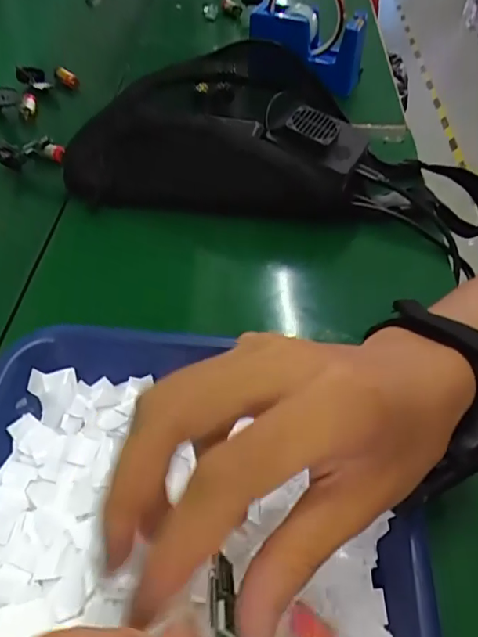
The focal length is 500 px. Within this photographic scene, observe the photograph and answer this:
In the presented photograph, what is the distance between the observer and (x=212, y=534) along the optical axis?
0.130 meters

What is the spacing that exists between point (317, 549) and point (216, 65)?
0.495 m

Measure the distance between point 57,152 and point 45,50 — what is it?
0.749 metres

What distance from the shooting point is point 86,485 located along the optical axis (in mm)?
278

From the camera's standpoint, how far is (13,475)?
283mm

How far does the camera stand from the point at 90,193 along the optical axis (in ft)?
1.501

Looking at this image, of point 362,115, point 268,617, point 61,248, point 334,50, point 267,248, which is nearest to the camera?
point 268,617

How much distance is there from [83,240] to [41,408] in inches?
9.79

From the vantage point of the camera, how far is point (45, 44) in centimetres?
106.0

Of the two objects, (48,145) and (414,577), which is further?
(48,145)

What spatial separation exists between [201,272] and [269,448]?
408 millimetres

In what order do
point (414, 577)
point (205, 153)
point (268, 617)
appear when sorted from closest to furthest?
point (268, 617)
point (414, 577)
point (205, 153)

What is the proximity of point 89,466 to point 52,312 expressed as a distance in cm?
36.8

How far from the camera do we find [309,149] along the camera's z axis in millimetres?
402

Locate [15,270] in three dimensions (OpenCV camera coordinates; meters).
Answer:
(-0.273, -0.059, 0.606)

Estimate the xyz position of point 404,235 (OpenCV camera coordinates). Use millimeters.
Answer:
(147, -74, 441)

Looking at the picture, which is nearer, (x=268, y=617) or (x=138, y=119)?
(x=268, y=617)

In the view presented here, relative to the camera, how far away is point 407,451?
6.80 inches

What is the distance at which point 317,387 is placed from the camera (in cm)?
14.5

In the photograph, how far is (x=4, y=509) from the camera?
0.271m

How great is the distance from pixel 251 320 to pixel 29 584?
1.248ft

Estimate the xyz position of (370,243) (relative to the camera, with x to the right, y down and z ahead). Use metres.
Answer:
(0.122, -0.070, 0.463)

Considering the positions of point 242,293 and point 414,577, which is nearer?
point 414,577
